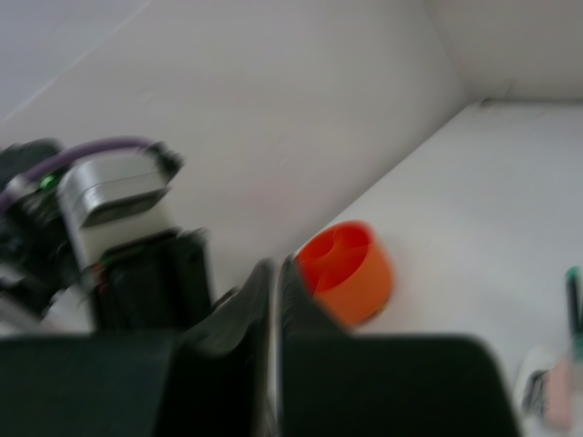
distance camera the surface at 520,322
about 15.6 inches
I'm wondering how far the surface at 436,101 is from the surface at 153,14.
about 24.7 inches
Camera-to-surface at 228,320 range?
about 3.3 inches
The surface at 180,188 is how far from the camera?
about 29.1 inches
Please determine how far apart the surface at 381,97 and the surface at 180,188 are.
about 18.9 inches
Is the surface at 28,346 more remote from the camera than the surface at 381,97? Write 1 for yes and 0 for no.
0
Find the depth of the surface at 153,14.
about 25.1 inches
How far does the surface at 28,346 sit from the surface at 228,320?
about 2.1 inches
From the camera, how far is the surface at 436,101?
about 33.0 inches
